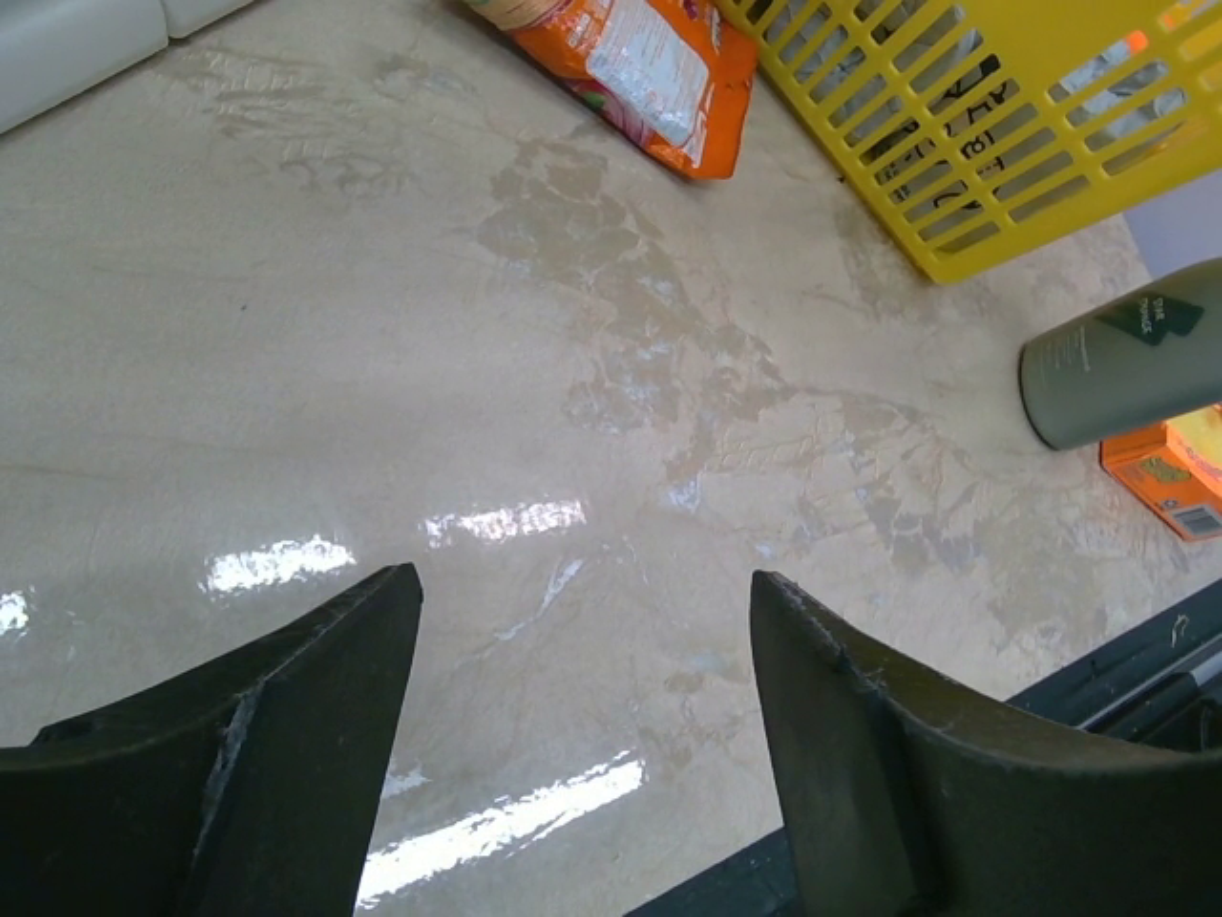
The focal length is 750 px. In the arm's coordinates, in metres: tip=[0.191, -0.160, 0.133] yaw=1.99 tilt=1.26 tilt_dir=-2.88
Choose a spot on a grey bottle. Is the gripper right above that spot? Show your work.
Grey bottle: at (1135, 363)
Spot straight below the gripper: (426, 657)
Gap right in the image ≈ 0.365 m
Gap up in the image ≈ 0.176 m
Image right, in the arm's axes = (cos(yaw), sin(yaw)) = (cos(1.99), sin(1.99)) = (-0.407, 0.913)
Image up, in the arm's axes = (-sin(yaw), cos(yaw)) = (-0.913, -0.407)
Move = gap right * image right + gap up * image up = 0.365 * (-0.407, 0.913) + 0.176 * (-0.913, -0.407) = (-0.309, 0.262) m
Target = tip + move = (0.191, -0.160) + (-0.309, 0.262) = (-0.118, 0.102) m
Distance to move = sqrt((-0.309)^2 + 0.262^2) = 0.405 m
Lined up (within 0.02 m)? 0.405 >= 0.02, so no
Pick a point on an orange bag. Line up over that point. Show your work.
Orange bag: at (659, 67)
Spot straight below the gripper: (426, 657)
Gap right in the image ≈ 0.076 m
Gap up in the image ≈ 0.279 m
Image right, in the arm's axes = (cos(yaw), sin(yaw)) = (cos(1.99), sin(1.99)) = (-0.407, 0.913)
Image up, in the arm's axes = (-sin(yaw), cos(yaw)) = (-0.913, -0.407)
Move = gap right * image right + gap up * image up = 0.076 * (-0.407, 0.913) + 0.279 * (-0.913, -0.407) = (-0.286, -0.044) m
Target = tip + move = (0.191, -0.160) + (-0.286, -0.044) = (-0.095, -0.204) m
Distance to move = sqrt((-0.286)^2 + (-0.044)^2) = 0.289 m
Lined up already (within 0.02 m)? 0.289 >= 0.02, so no
